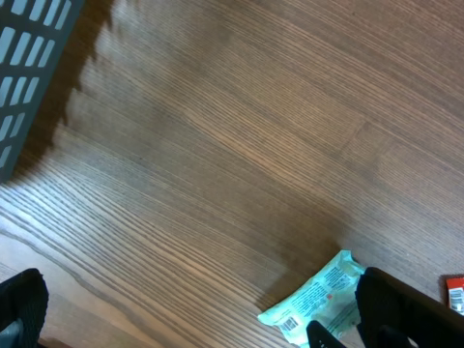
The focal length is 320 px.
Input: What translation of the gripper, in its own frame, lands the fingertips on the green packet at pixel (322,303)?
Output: 5.2 inches right, 8.2 inches down, 7.0 inches forward
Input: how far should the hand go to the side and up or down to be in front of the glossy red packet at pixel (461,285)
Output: 11.6 inches right, 7.7 inches down
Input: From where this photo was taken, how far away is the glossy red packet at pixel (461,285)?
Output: About 13.9 inches
